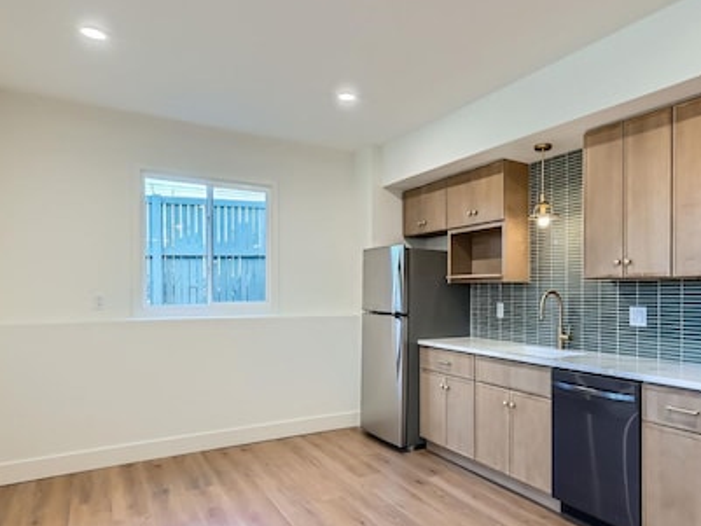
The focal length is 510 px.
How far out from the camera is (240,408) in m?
4.32

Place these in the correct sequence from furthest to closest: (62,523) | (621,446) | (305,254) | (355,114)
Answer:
1. (305,254)
2. (355,114)
3. (62,523)
4. (621,446)

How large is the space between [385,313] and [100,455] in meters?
2.35

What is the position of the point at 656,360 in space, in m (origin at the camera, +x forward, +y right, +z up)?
(2.73, 1.77, -0.57)

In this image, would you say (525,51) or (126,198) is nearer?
(525,51)

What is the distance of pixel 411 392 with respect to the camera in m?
4.02

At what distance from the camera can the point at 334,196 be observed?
16.1 ft

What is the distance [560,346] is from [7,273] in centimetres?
381

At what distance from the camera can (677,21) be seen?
221cm

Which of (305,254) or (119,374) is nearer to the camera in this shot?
(119,374)

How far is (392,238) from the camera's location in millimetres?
4775

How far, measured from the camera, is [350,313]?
4.85 metres

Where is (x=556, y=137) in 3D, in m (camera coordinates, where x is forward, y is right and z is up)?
(3.04, 1.28, 0.77)

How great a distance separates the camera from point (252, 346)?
4376mm

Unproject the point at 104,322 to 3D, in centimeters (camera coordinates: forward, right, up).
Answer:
(390, -176, -44)

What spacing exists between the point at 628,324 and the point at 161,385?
339 cm

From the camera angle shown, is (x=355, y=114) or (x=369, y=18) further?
(x=355, y=114)

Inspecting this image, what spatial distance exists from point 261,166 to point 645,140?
3.08 m

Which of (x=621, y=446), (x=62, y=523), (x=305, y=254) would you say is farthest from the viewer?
(x=305, y=254)

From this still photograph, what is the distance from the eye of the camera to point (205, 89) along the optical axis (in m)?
3.56

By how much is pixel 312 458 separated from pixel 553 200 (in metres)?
2.64

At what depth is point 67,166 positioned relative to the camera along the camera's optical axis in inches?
155

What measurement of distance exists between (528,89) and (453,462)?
266cm
